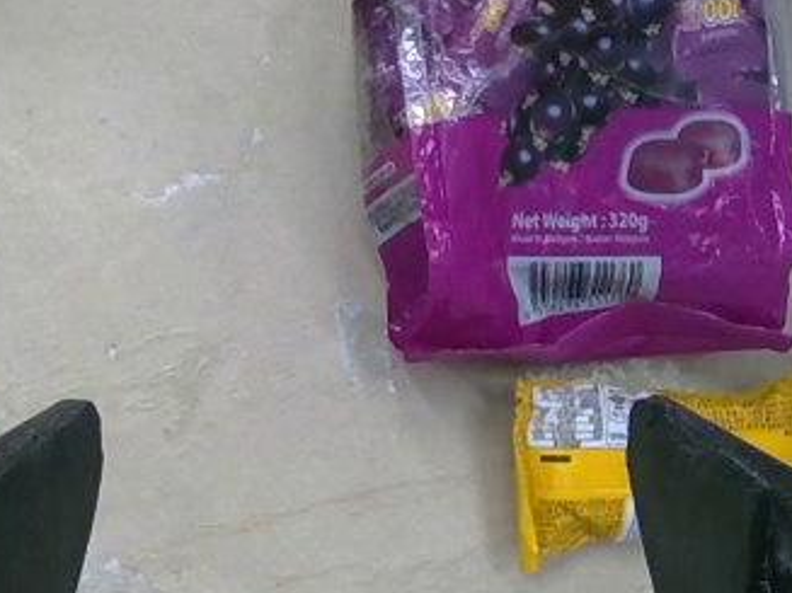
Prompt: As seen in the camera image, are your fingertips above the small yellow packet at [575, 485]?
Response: yes

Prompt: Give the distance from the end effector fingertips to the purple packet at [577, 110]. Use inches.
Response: 6.7in

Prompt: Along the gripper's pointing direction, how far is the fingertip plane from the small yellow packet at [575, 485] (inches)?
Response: 2.6in

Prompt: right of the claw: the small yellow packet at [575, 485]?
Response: yes

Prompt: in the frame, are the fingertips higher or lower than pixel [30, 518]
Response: higher

